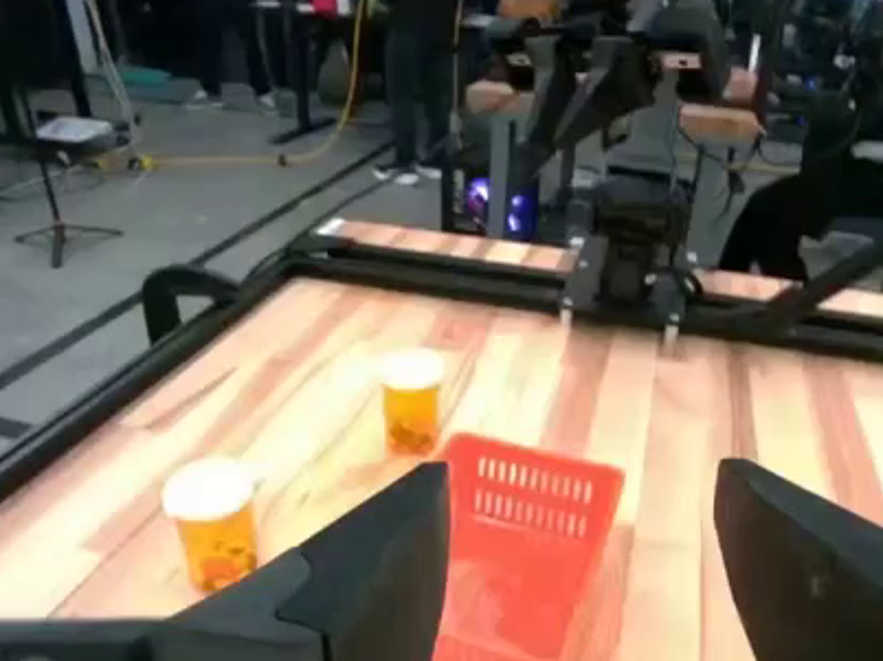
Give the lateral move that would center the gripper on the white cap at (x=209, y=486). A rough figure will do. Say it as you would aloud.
Eighteen centimetres to the left
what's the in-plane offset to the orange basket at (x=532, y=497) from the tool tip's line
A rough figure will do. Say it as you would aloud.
One centimetre to the left, eighteen centimetres down
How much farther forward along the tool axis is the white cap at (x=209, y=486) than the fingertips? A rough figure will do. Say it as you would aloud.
Twenty-four centimetres
